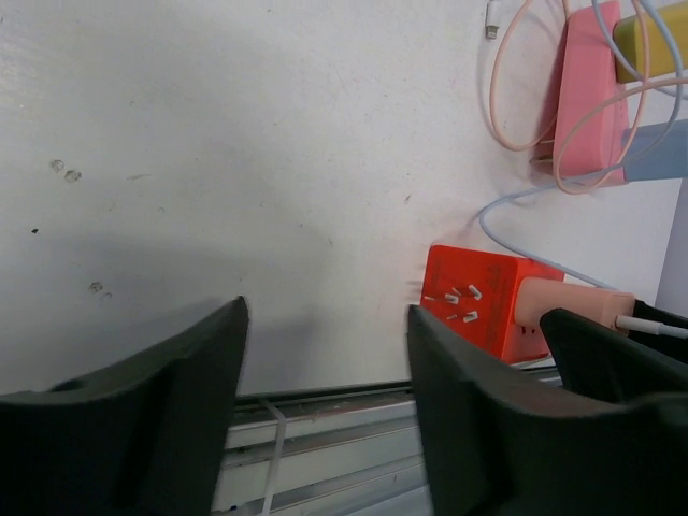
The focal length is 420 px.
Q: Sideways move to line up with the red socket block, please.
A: right 77 mm
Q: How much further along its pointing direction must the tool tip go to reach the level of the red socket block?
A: 59 mm
